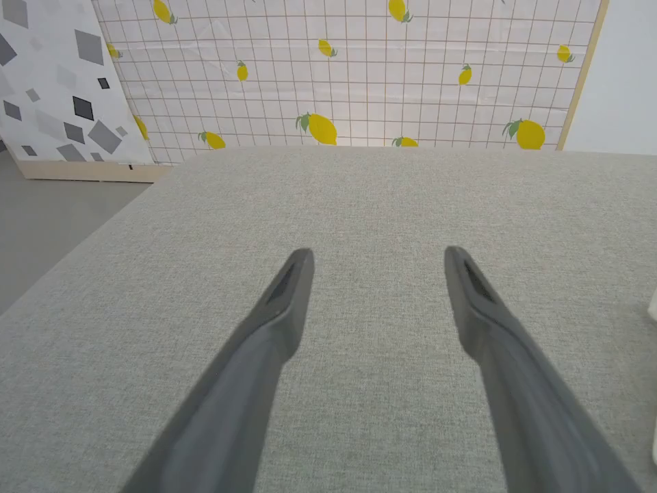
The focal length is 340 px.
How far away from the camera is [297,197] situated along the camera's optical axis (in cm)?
36.0

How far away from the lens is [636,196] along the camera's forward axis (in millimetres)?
303

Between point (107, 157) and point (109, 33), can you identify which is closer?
point (109, 33)

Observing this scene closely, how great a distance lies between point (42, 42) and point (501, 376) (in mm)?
1370

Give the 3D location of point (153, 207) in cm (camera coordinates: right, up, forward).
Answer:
(-19.4, 4.4, 39.3)

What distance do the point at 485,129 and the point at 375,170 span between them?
671mm

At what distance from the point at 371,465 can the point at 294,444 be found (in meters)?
0.042

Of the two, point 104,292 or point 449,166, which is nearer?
point 104,292

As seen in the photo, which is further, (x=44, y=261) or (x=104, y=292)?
(x=44, y=261)

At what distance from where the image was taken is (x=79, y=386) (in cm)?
22.5

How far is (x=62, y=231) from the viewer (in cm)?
106.7

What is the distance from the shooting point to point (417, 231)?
0.952 feet

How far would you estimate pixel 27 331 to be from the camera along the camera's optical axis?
0.270 meters

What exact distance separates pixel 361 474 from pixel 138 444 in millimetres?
123

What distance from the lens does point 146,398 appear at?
0.212 m

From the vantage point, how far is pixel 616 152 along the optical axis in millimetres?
1007

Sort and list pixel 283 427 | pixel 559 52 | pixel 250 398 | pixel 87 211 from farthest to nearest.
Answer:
pixel 87 211, pixel 559 52, pixel 283 427, pixel 250 398

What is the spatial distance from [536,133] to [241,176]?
850 millimetres

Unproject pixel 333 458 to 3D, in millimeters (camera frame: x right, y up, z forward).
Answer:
(3, -109, 175)

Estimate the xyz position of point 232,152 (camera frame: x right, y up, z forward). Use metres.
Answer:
(-0.141, 0.140, 0.506)

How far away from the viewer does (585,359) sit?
185 millimetres

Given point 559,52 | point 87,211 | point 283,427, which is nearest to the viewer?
point 283,427

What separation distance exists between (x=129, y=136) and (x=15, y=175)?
0.703 m
